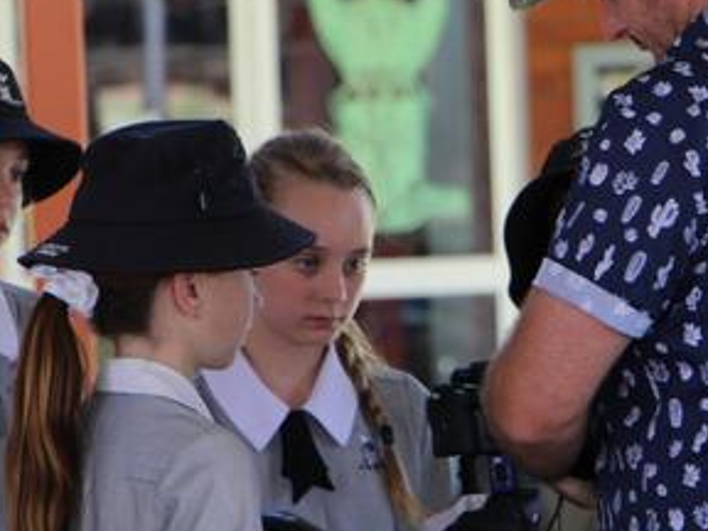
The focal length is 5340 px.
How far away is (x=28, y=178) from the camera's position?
6699 mm

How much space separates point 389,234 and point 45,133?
44.4 feet

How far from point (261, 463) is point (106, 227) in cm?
63

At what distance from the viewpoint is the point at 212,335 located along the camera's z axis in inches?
206

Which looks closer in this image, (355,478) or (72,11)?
(355,478)

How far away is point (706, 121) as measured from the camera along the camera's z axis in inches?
183

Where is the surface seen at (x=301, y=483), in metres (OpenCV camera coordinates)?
(-0.06, 0.23, 5.76)

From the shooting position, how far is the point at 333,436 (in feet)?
19.3

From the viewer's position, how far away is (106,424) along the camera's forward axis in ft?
16.7

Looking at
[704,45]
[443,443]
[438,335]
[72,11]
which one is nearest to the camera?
[704,45]

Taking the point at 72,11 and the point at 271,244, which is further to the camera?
the point at 72,11

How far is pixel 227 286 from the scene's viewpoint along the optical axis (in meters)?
5.22

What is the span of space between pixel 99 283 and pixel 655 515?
75 cm

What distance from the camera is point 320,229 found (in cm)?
598

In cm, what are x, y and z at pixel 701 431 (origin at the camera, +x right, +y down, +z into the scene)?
(31, 15, 470)

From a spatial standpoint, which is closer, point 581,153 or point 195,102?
point 581,153

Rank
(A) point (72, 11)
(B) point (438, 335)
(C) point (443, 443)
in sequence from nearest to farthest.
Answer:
(C) point (443, 443)
(A) point (72, 11)
(B) point (438, 335)

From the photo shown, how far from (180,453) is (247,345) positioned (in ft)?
3.38

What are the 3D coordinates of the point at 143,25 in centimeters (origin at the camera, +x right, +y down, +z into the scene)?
(-77, -88, 1972)

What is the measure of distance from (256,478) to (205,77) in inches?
574

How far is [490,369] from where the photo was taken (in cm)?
484

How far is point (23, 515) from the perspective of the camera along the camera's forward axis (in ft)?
16.8

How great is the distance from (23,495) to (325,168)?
1.07 metres
